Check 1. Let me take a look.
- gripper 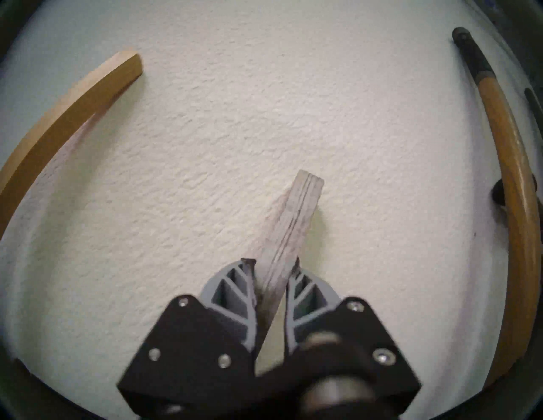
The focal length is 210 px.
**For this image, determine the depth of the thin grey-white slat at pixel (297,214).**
116 millimetres

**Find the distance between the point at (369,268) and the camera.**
143 millimetres

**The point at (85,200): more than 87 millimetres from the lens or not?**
Yes

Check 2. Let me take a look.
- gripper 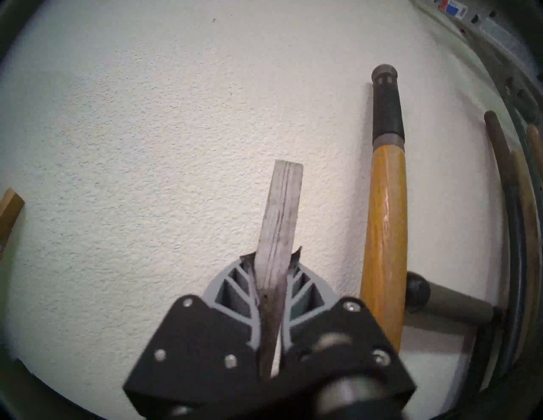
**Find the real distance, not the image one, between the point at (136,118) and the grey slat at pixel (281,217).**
205 millimetres

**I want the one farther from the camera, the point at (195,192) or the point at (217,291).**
The point at (195,192)

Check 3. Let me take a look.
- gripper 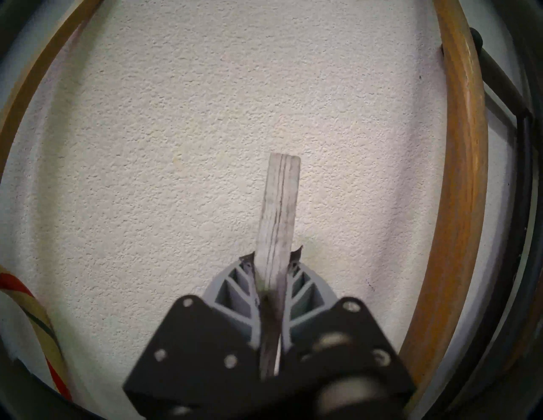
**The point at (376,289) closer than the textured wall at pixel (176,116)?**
No

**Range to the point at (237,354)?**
55 millimetres

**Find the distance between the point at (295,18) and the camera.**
165 millimetres

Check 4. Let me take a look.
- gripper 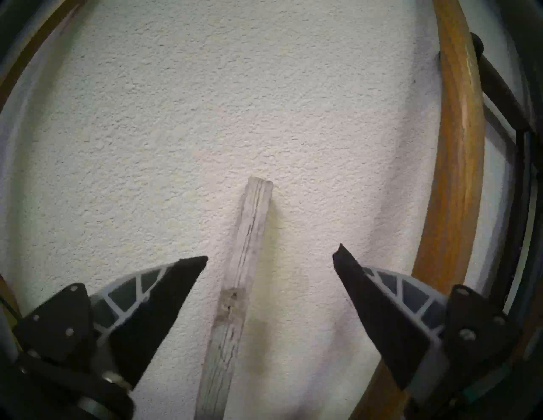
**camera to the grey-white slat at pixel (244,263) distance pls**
131 millimetres

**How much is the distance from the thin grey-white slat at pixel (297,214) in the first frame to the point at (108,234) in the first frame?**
122 millimetres

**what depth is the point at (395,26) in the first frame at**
232 millimetres

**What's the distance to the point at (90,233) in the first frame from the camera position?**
121 millimetres

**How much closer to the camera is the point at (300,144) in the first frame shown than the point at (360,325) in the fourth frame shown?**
32 millimetres

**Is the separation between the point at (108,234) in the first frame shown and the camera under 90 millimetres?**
No

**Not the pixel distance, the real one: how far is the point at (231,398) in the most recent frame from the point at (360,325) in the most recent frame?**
150 millimetres

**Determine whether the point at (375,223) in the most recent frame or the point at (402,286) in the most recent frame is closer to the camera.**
The point at (402,286) in the most recent frame

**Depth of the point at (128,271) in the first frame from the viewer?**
120 millimetres

